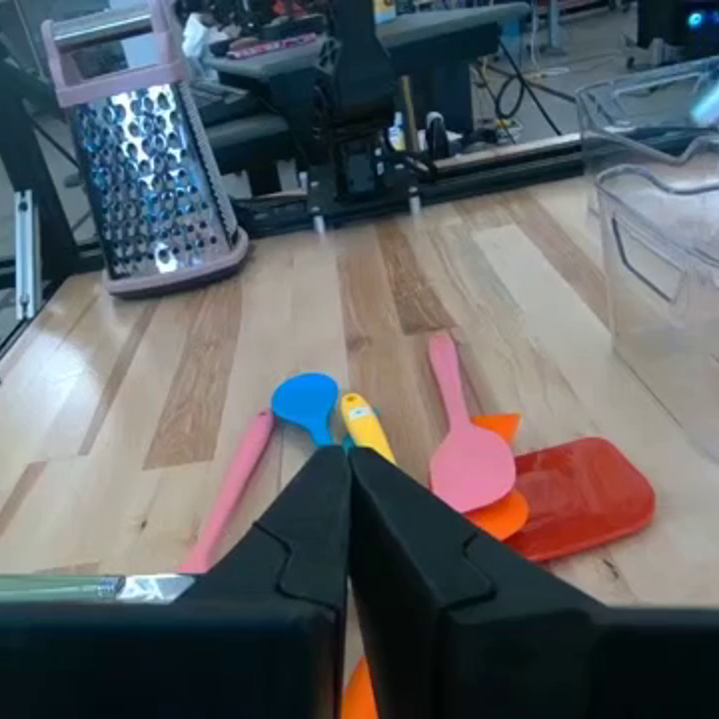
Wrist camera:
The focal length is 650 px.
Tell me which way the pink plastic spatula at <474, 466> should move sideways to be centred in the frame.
Left
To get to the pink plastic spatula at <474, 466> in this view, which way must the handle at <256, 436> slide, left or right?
Right
